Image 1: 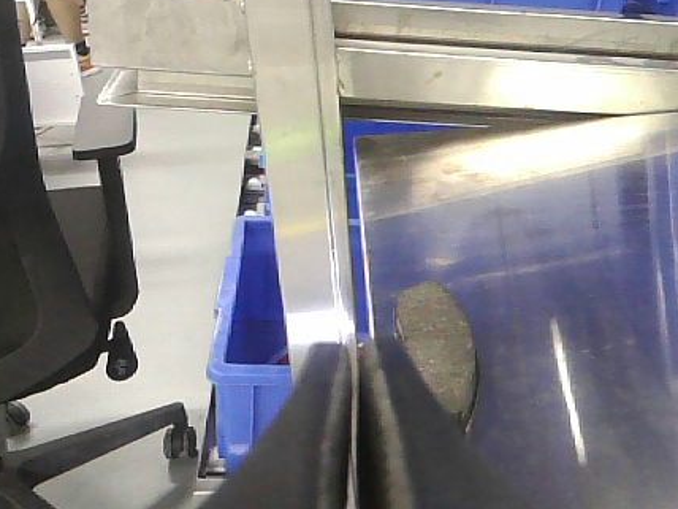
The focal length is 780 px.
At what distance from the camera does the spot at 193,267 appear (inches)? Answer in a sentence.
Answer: The spot at 193,267 sits 75.0 inches from the camera.
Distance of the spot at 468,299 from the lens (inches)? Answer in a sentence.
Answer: The spot at 468,299 has a depth from the camera of 15.9 inches.
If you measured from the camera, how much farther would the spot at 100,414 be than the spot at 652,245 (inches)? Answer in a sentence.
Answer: With the spot at 652,245 set to zero depth, the spot at 100,414 sits at 41.7 inches.
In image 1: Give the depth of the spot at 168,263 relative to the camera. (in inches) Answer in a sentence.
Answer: Measured from the camera, the spot at 168,263 is 75.7 inches away.
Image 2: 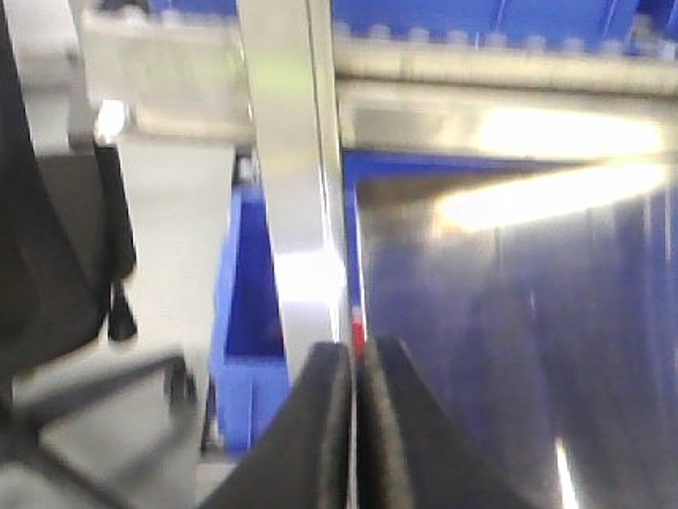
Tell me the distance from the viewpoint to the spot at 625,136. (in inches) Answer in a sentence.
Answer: The spot at 625,136 has a depth from the camera of 24.1 inches.
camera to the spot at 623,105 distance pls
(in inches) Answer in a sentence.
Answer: The depth at the spot at 623,105 is 24.2 inches.
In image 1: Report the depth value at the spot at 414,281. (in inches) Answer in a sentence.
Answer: Judging by eye, the spot at 414,281 is 16.7 inches from the camera.
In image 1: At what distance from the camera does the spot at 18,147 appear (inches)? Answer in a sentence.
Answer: The estimated depth of the spot at 18,147 from the camera is 32.1 inches.
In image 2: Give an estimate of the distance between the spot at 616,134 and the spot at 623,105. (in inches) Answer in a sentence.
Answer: The actual distance between the spot at 616,134 and the spot at 623,105 is close to 1.0 inches.
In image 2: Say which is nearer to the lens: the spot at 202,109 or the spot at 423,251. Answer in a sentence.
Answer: The nearer to the camera, of the spot at 202,109 and the spot at 423,251, is the spot at 423,251.
